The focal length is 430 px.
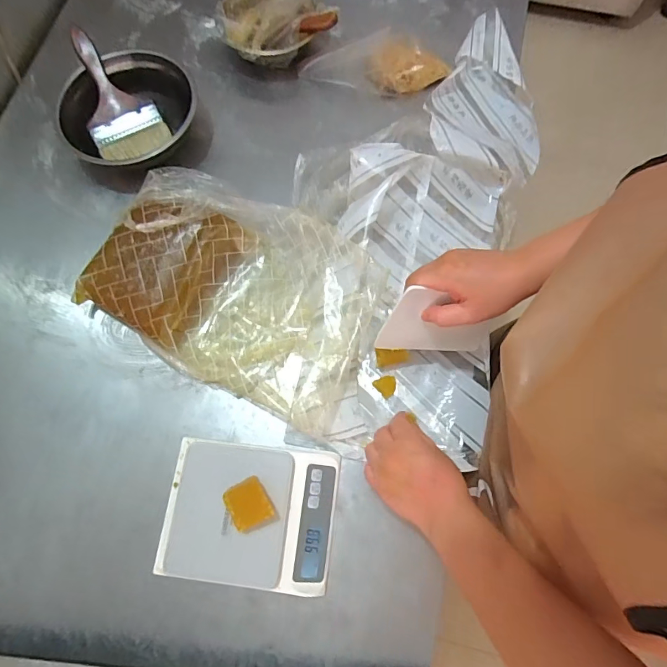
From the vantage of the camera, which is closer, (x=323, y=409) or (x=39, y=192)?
(x=323, y=409)

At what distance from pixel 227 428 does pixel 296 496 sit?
0.121 m

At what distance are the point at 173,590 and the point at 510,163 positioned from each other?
0.686 m

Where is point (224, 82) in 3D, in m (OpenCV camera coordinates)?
(-0.178, -0.410, 0.702)

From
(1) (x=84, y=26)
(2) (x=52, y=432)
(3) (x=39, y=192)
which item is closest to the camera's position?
(2) (x=52, y=432)

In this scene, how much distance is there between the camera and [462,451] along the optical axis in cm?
50.0

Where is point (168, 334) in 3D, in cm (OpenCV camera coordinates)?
(-20.4, 0.2, 53.3)

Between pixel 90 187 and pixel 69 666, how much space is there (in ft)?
1.975

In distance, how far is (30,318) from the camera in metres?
0.574

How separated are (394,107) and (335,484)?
1.895ft

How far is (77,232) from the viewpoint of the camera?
0.621 m

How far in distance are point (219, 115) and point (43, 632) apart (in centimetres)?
71.2

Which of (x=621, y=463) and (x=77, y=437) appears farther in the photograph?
(x=77, y=437)

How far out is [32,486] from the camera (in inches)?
19.88

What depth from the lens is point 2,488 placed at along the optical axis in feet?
1.647

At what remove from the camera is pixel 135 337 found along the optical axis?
1.872 feet

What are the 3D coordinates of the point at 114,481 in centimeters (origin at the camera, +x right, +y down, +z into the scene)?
(-26.2, 17.8, 51.4)

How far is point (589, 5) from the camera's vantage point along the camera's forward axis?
5.284 ft

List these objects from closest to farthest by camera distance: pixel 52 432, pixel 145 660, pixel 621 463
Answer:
pixel 621 463
pixel 145 660
pixel 52 432

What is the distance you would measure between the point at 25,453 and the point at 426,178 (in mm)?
622

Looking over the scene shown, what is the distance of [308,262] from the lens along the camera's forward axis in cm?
57.9

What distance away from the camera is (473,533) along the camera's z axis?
1.231 ft

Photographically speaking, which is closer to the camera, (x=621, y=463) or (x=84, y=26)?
(x=621, y=463)
